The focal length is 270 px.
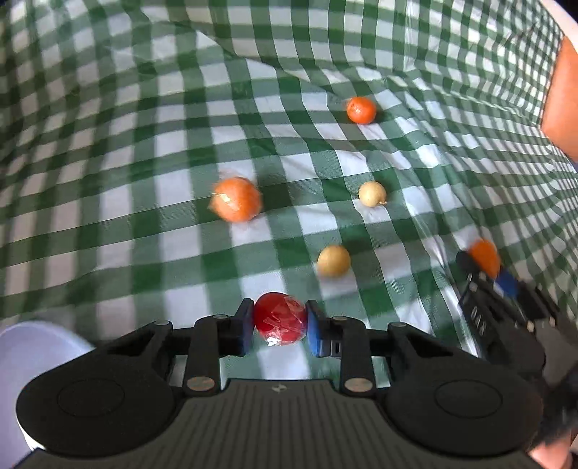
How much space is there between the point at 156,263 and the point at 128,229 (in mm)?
45

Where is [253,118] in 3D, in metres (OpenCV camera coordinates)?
(-0.032, -0.141, 0.287)

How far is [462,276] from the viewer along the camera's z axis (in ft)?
0.760

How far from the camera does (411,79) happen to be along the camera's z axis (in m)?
0.365

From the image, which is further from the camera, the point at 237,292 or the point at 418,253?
the point at 418,253

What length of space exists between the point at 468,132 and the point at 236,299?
465 millimetres

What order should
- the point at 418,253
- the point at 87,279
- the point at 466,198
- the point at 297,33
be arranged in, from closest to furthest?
the point at 87,279, the point at 418,253, the point at 466,198, the point at 297,33

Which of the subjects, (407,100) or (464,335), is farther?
(407,100)

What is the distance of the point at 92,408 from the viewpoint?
0.133 feet

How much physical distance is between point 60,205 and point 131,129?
0.118 metres

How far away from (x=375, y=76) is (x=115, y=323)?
447 mm

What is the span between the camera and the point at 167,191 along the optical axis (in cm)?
22.8

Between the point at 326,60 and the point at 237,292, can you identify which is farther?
the point at 326,60

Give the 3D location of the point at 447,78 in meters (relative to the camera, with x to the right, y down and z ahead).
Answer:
(0.325, -0.318, 0.379)

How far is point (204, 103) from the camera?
0.288 m

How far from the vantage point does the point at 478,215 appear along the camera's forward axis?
0.262 metres

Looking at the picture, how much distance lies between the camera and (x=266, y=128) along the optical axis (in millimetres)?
276

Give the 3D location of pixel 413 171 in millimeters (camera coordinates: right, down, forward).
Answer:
(151, -79, 274)

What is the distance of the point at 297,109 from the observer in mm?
305

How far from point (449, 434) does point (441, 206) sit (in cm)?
28.4

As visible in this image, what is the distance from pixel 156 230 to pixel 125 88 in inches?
8.98

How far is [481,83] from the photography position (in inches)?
15.38

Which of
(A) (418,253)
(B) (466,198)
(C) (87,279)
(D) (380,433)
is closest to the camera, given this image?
(D) (380,433)
